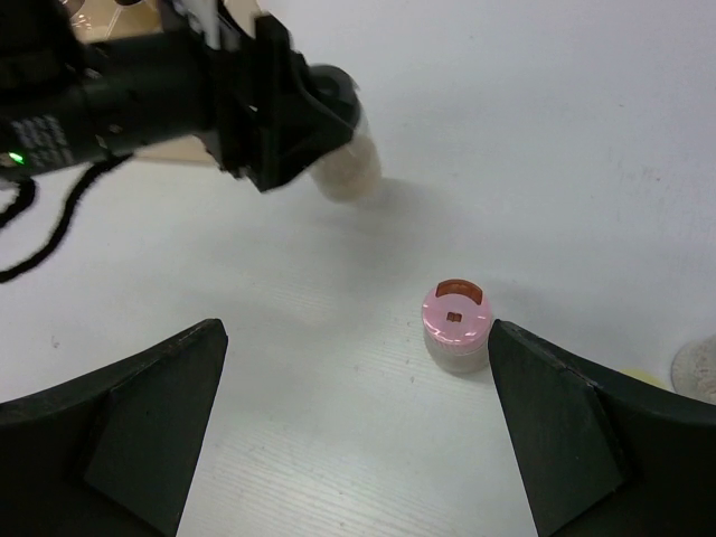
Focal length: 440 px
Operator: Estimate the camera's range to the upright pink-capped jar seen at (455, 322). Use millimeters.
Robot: 293 millimeters
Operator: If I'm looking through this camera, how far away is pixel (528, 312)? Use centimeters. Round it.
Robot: 38 centimeters
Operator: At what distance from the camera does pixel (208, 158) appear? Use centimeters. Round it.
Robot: 52 centimeters
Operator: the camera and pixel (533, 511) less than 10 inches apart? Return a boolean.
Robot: true
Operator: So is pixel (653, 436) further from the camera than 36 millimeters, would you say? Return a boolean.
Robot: true
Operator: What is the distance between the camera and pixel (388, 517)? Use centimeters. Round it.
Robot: 36 centimeters
